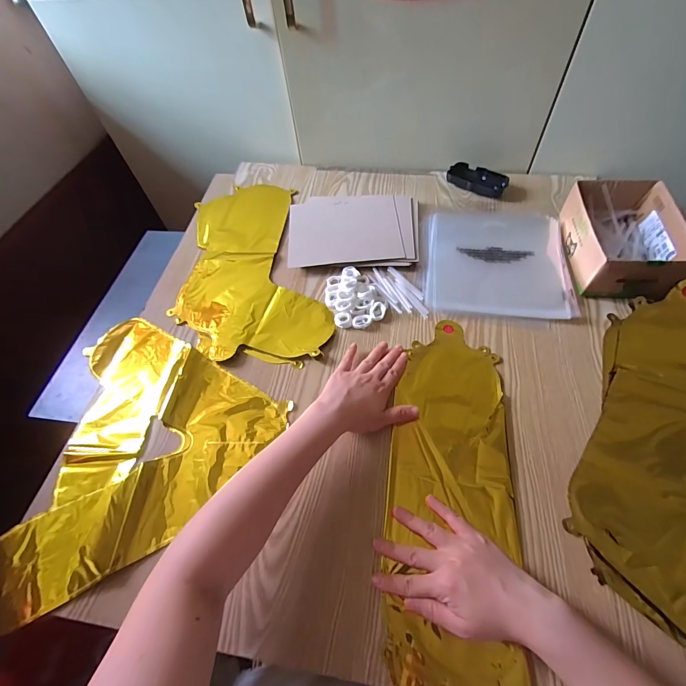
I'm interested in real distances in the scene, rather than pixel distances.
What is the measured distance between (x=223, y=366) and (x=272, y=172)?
0.483 meters

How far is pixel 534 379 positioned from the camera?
454mm

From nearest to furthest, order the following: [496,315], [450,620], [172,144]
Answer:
[450,620] → [496,315] → [172,144]

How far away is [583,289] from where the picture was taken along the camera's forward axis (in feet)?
1.694

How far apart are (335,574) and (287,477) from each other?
0.115 m

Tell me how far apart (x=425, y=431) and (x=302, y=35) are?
0.651 metres

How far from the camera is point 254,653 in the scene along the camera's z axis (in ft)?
1.027

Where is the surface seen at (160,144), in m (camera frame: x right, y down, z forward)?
(-0.451, -0.487, 0.903)

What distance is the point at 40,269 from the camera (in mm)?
885

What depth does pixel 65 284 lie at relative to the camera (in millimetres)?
934

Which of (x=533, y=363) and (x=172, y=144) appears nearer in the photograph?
(x=533, y=363)

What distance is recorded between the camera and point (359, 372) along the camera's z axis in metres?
0.454

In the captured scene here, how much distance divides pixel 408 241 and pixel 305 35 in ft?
1.208

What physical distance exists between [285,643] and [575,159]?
0.880 meters

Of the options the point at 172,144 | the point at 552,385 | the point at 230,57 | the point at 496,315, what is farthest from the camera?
the point at 172,144

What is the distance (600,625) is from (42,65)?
141.2 centimetres

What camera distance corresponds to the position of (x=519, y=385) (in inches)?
17.76

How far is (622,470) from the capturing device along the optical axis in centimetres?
38.5

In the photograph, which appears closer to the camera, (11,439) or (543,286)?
(543,286)

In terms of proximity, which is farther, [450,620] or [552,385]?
[552,385]

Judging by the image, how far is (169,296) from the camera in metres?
0.592

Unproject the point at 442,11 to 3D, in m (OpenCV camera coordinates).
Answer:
(0.152, -0.500, 0.560)

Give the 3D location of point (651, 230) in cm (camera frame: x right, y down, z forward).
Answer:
(47.8, -17.1, 54.6)
